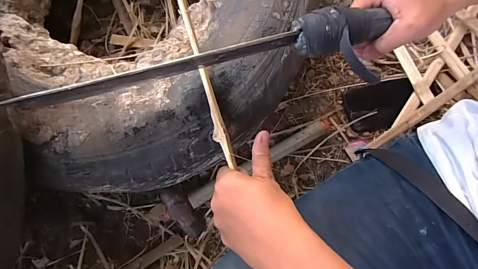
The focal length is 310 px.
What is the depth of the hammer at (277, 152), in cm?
50.4
